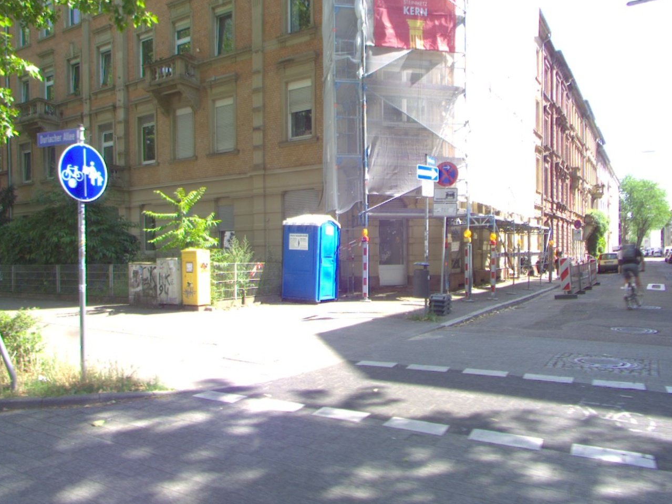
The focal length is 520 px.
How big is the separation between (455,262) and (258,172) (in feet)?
27.0

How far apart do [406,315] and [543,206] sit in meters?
25.4

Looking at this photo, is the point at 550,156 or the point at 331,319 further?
the point at 550,156

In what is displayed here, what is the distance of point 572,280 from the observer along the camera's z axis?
56.2 feet

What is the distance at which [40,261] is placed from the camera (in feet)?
54.8

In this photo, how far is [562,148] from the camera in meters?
41.4

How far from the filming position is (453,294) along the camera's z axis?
1707cm

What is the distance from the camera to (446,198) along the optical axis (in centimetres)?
1227

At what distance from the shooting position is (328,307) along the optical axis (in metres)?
12.9

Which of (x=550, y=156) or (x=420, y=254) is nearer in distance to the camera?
(x=420, y=254)

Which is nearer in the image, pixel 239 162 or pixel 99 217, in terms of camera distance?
pixel 99 217

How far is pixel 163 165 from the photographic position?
21746 millimetres

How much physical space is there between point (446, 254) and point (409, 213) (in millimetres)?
2604

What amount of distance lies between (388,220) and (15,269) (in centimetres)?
1222

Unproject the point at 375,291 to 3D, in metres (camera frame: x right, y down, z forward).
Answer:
(1.29, 1.25, 16.94)

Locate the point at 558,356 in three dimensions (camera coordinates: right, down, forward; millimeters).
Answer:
(3066, 1378, 7091)

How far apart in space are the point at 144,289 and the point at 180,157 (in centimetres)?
1010

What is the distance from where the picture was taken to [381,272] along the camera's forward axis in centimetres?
1758

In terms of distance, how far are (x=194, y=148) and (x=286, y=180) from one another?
16.8ft

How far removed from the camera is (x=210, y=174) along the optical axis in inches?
800

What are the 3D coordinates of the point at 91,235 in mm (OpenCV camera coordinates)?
(-7169, -463, 15089)

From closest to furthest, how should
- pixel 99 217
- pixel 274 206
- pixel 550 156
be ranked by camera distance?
1. pixel 99 217
2. pixel 274 206
3. pixel 550 156

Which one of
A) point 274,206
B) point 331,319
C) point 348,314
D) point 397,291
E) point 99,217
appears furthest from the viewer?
point 274,206
